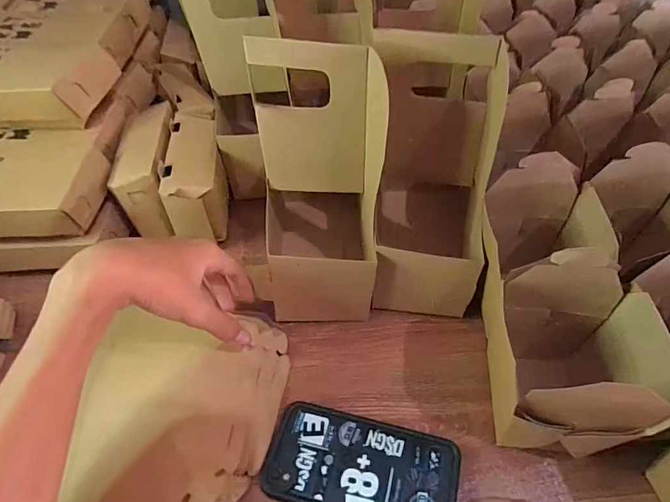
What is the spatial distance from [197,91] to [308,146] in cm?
25.5

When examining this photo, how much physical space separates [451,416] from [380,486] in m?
0.085

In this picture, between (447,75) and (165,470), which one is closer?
(165,470)

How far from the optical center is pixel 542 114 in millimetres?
417

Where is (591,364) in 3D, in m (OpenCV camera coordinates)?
(0.214, 0.095, 0.329)

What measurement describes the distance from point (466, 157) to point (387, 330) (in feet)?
0.582

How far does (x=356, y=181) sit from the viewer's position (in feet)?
1.290

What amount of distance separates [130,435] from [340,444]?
0.517 ft

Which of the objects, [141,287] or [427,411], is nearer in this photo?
[141,287]

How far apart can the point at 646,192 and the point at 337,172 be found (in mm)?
289

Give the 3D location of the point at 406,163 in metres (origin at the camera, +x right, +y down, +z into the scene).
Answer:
(0.068, -0.082, 0.391)

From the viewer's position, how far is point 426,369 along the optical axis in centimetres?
36.9

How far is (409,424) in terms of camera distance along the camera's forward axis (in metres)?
0.338

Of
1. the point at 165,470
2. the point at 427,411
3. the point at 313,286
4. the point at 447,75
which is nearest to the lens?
the point at 165,470

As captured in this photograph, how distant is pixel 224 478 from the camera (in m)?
0.303

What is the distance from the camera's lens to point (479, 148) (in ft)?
1.161

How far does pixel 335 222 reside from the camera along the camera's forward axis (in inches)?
19.78

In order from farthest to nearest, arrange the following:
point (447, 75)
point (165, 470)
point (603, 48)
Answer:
point (603, 48)
point (447, 75)
point (165, 470)

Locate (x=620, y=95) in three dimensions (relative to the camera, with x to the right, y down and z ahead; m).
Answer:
(0.279, -0.152, 0.398)

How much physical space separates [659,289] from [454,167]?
0.193 meters

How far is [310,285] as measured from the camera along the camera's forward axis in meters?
0.401

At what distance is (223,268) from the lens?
1.136 feet

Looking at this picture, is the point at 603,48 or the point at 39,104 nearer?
the point at 39,104
